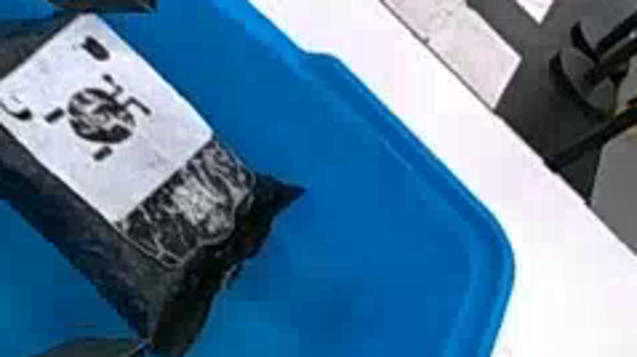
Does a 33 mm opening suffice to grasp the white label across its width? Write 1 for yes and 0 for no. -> 0
